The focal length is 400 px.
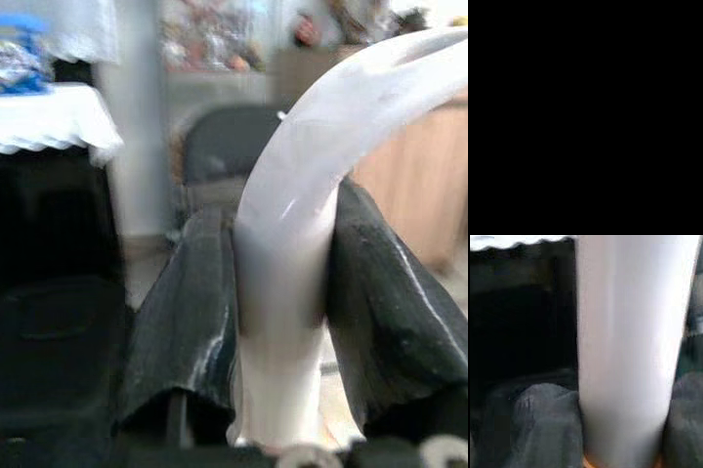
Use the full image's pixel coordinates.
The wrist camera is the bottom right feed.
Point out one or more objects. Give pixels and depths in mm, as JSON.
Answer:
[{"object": "broom handle", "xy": [631, 346], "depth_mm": 73}]

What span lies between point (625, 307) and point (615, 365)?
1.2 centimetres

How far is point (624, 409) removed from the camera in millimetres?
80

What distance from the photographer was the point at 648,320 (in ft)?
0.233

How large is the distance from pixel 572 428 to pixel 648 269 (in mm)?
34

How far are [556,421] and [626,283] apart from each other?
0.101 feet

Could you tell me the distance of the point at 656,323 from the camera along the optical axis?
71 mm

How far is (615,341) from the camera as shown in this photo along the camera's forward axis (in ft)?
0.242

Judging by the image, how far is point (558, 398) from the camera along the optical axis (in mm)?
89

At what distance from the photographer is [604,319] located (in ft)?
0.240

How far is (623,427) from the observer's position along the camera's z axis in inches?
3.25

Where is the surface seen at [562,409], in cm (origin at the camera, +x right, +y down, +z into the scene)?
(-0.5, 1.2, 8.4)

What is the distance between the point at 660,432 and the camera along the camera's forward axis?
8.6 centimetres

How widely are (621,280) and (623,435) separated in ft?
0.110

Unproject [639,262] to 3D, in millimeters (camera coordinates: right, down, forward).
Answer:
(9, -14, 66)
